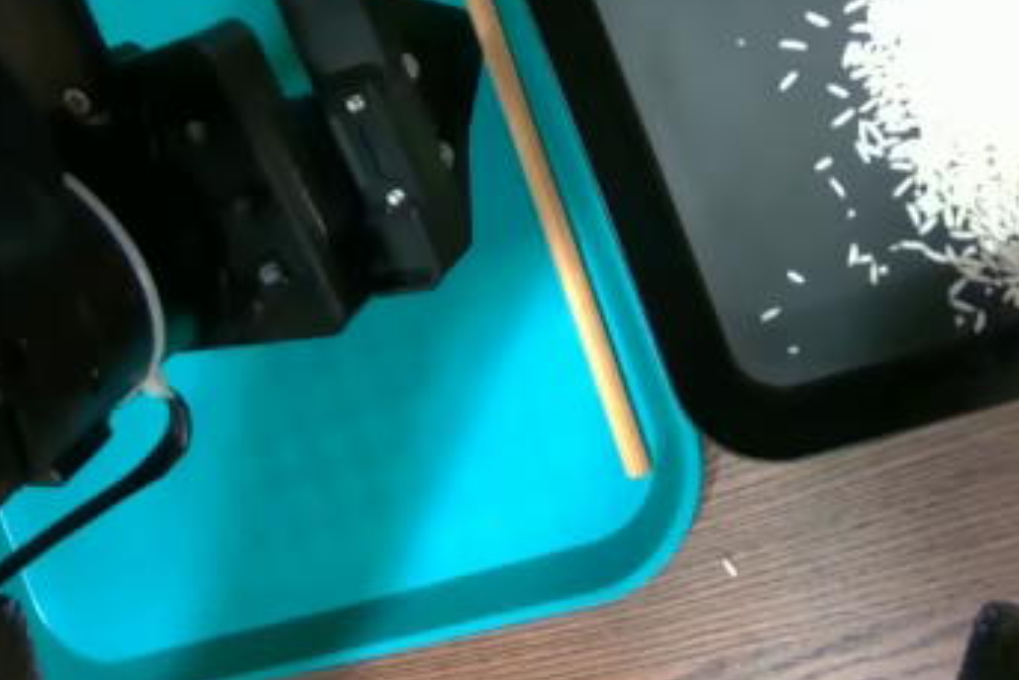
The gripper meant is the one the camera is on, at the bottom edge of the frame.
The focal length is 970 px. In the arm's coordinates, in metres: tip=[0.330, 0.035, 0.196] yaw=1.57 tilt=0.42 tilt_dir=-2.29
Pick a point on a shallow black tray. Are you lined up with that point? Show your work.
Shallow black tray: at (744, 411)
Spot straight below the gripper: (716, 317)
Offset right in the picture: about 0.010 m
Offset up in the picture: about -0.026 m
Picture right, in the arm's axes = (cos(yaw), sin(yaw)) = (cos(1.57), sin(1.57)) = (0.001, 1.000)
Picture up, in the arm's axes = (-sin(yaw), cos(yaw)) = (-1.000, 0.001)
Move = offset right * picture right + offset up * picture up = 0.010 * (0.001, 1.000) + (-0.026) * (-1.000, 0.001) = (0.026, 0.010) m
New position = tip + move = (0.330, 0.035) + (0.026, 0.010) = (0.356, 0.045) m
Length of the move = sqrt(0.026^2 + 0.010^2) = 0.028 m
Lined up (within 0.02 m)? 0.028 >= 0.02, so no
